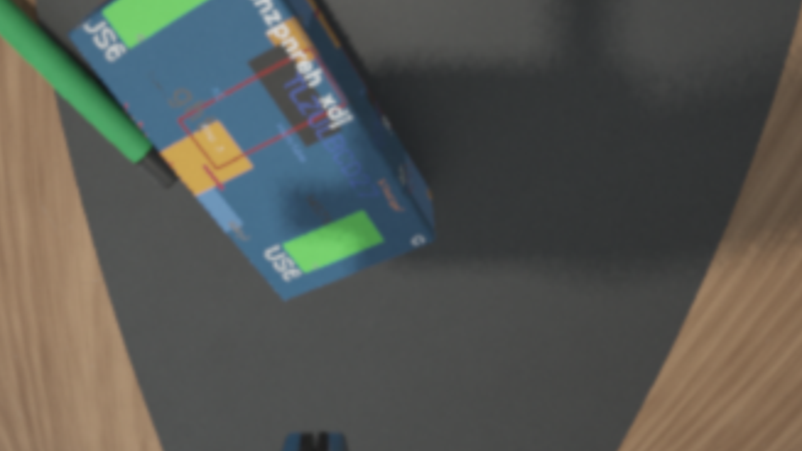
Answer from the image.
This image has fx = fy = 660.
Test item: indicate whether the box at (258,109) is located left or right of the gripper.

The side of the gripper that the box is on is the left.

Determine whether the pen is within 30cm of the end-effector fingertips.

yep

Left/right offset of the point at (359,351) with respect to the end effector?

In the left-right direction, the point at (359,351) is displaced from the claw by 1cm to the right.

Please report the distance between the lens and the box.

The camera sees the box at a depth of 18cm.

